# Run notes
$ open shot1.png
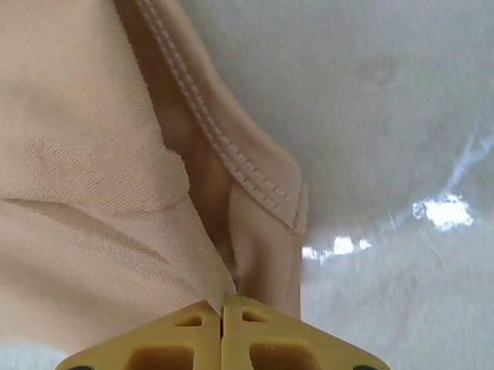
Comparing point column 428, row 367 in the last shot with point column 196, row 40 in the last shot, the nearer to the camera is point column 196, row 40 in the last shot.
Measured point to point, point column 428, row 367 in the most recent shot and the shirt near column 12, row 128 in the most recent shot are 5.4 inches apart.
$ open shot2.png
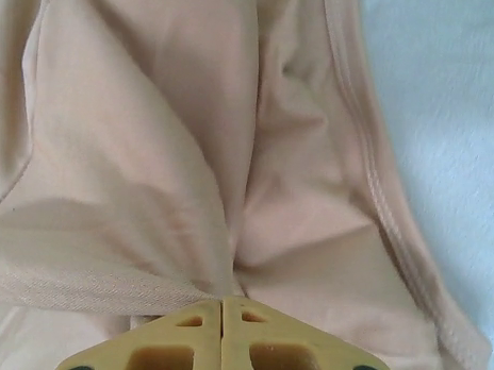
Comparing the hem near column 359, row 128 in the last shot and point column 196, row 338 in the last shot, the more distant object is the hem near column 359, row 128 in the last shot.
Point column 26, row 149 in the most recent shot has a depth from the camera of 6.4 inches.
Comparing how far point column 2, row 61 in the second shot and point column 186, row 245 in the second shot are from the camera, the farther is point column 2, row 61 in the second shot.
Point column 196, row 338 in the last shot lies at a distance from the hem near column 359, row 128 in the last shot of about 4.4 inches.
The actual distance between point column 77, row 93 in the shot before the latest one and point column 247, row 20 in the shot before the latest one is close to 1.8 inches.
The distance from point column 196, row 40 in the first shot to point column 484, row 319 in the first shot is 4.2 inches.
